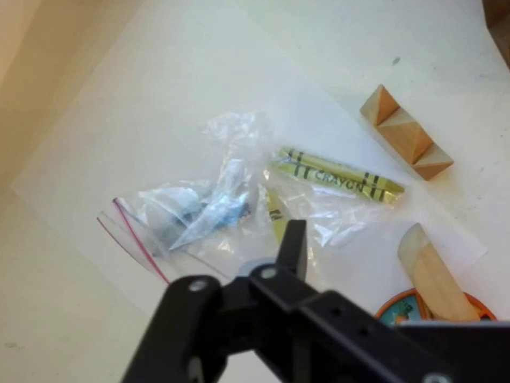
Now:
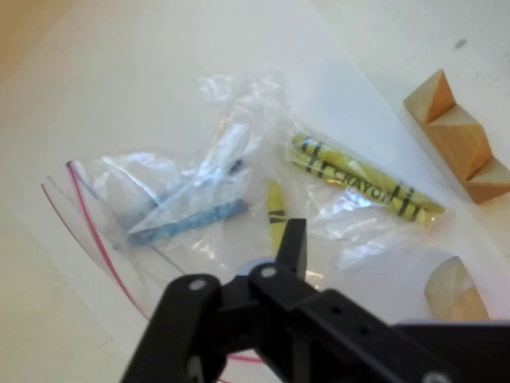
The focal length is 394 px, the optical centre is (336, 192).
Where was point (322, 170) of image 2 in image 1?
[306, 174]
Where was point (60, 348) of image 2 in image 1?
[124, 342]
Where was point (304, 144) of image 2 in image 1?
[290, 156]
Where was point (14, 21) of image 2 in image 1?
[48, 91]
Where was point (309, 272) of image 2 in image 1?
[308, 253]
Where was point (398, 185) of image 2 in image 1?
[365, 176]
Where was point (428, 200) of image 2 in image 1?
[390, 183]
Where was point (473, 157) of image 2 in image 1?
[414, 147]
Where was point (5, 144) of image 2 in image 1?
[55, 188]
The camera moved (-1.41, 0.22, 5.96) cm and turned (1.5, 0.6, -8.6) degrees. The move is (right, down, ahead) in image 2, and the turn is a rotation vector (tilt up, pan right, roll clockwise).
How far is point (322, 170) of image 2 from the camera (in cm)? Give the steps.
Match in image 1: (306, 174)
Lens distortion: small
Without the rotation = (306, 174) rotated by (-1.5, -0.6, 8.6) degrees = (304, 180)
Parallax in x = 304 - 322 = -18 px
Pixels from centre = 304 - 336 = -32 px
Depth = (focal length * move right - pixels from centre * move ahead) / parallax = (394 * (-1.41) - (-32) * 5.96) / (-18) = (-555.54 - (-190.72)) / (-18) = -364.82 / (-18) = 20.3 cm
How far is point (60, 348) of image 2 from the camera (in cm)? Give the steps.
Match in image 1: (124, 342)
Lens distortion: small
Without the rotation = (124, 342) rotated by (-1.5, -0.6, 8.6) degrees = (95, 320)
Parallax in x = 95 - 60 = 35 px
Pixels from centre = 95 - 336 = -241 px
Depth = (focal length * move right - pixels from centre * move ahead) / parallax = (394 * (-1.41) - (-241) * 5.96) / 35 = (-555.54 - (-1436.36)) / 35 = 880.82 / 35 = 25.2 cm
